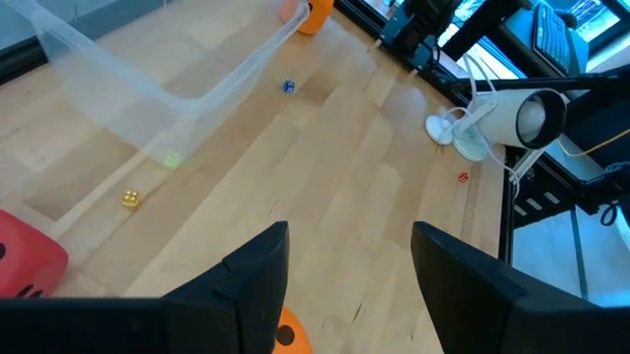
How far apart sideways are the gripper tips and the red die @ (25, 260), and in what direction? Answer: left 22.0 centimetres
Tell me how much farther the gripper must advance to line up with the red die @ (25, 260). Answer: 9.5 centimetres
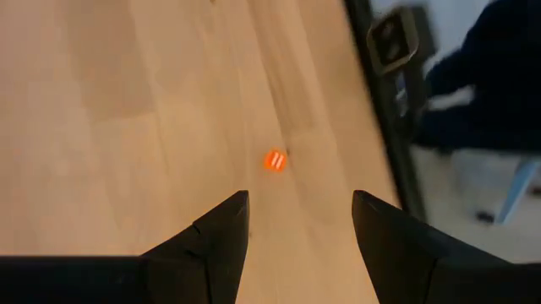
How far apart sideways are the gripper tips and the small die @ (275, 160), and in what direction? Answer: left 0.9 centimetres
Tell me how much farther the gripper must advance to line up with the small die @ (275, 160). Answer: 12.5 centimetres
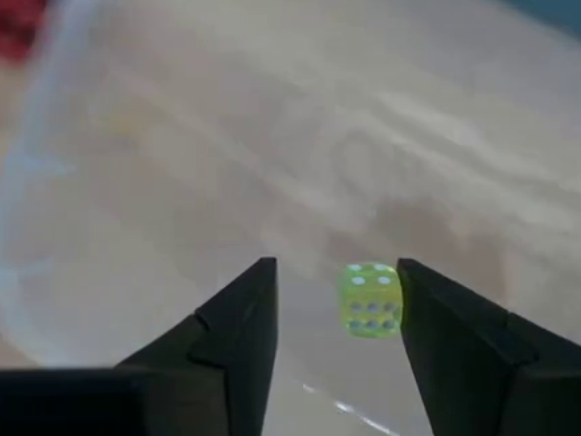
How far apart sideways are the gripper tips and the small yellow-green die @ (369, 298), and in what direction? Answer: right 0.7 centimetres
